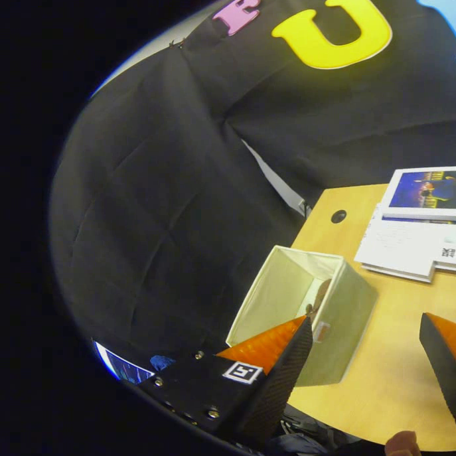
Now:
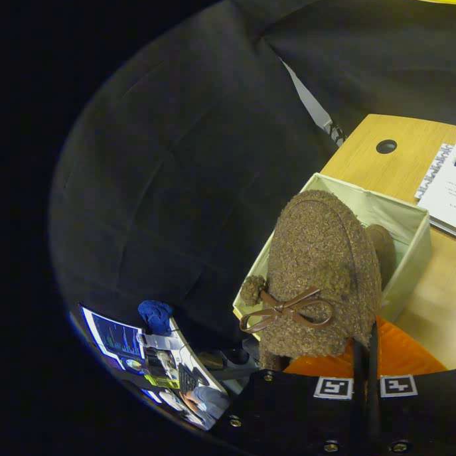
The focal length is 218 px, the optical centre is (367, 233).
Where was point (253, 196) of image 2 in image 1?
[243, 271]
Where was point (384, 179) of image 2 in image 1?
[338, 244]
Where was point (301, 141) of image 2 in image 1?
[276, 222]
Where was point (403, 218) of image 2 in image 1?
[334, 265]
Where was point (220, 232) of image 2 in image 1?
[218, 303]
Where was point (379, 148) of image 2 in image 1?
[333, 219]
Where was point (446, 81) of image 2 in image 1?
[373, 148]
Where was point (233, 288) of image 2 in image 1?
hidden
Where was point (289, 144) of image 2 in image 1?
[267, 224]
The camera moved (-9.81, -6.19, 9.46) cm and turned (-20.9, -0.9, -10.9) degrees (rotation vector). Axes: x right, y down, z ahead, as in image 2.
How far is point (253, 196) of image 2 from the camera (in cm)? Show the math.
In image 1: (243, 271)
Lens distortion: too large to triangulate
Estimated depth ≈ 81.5 cm
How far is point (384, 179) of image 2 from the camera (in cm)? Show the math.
In image 1: (338, 244)
Lens distortion: too large to triangulate
Estimated depth ≈ 49.8 cm
